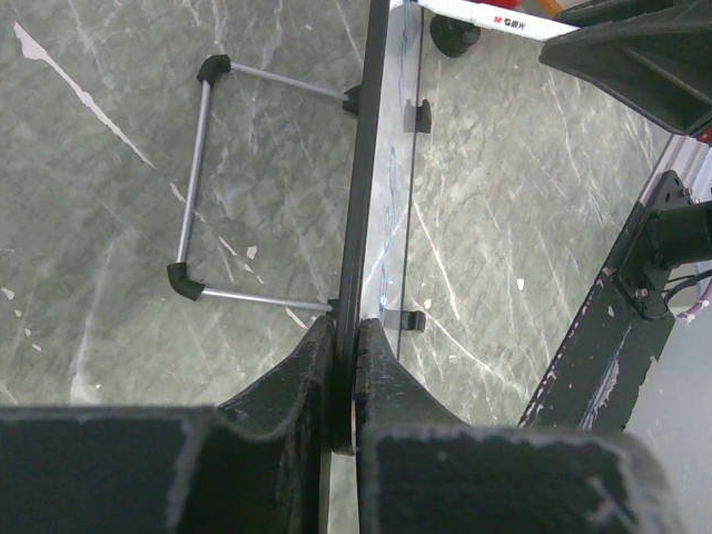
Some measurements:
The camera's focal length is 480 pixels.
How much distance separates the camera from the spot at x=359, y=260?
13.0 centimetres.
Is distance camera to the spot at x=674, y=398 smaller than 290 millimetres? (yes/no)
No.
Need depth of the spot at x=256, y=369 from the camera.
29.8 centimetres.
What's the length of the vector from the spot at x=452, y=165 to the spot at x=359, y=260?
29.8 centimetres.
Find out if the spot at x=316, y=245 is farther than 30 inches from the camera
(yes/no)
No.
